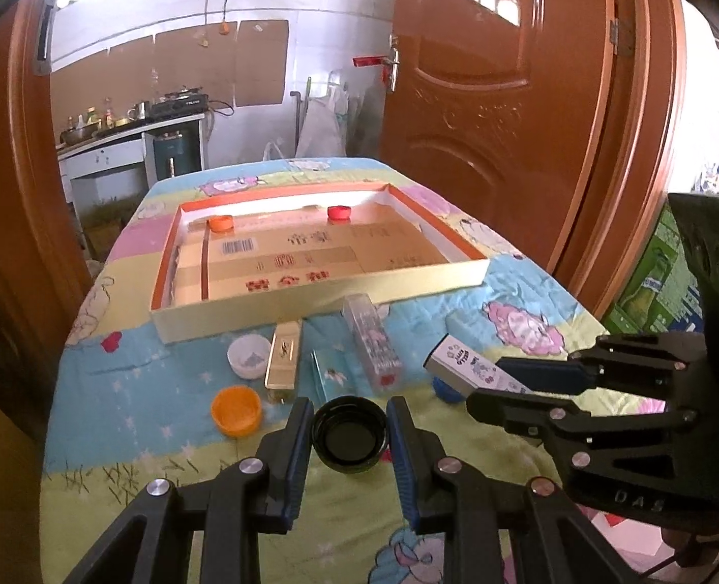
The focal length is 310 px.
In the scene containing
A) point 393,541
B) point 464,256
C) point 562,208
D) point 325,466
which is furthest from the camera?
point 562,208

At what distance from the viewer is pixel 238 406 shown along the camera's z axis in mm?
163

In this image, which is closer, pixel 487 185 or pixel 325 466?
pixel 325 466

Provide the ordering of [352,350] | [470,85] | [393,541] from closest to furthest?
[393,541], [352,350], [470,85]

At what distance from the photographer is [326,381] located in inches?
7.20

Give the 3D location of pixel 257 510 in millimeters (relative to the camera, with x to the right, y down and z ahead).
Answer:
(-25, 54, 60)

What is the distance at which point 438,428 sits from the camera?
0.567ft

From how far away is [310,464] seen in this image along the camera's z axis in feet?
0.484

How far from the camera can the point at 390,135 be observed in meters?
1.083

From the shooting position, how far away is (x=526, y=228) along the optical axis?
2.139ft

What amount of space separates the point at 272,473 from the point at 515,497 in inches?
2.63

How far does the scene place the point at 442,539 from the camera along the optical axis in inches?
4.61

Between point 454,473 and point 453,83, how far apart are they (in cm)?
96.1

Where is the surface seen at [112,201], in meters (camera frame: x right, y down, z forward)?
(-1.566, -0.636, 1.478)

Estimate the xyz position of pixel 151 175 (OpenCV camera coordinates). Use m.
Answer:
(-1.146, -0.688, 1.377)

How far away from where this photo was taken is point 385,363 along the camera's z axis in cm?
19.0

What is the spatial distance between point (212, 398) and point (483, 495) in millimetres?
167

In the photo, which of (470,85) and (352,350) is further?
(470,85)

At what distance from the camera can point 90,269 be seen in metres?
0.911

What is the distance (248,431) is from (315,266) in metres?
0.174

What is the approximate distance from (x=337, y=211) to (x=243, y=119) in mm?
1882

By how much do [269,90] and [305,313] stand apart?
2118 millimetres
